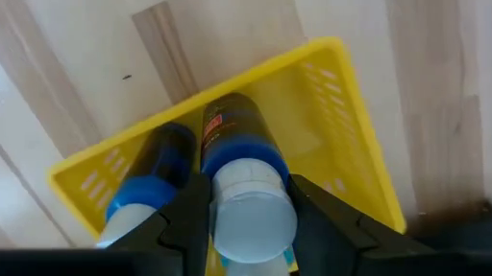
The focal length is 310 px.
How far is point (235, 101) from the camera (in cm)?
16.4
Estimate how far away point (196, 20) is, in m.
0.175
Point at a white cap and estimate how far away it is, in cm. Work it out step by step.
Position in the image: (255, 224)
Edge pixels: (253, 159), (255, 261)
Size in pixels = √((255 - 253)² + (261 - 159)²) = 102 px
True size ≈ 3.1 cm
Distance = focal length · true size / size in pixels = 310 · 3.1 / 102 = 9.4 cm
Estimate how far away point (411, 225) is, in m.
0.228
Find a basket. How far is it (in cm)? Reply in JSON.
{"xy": [302, 88], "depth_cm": 18.7}
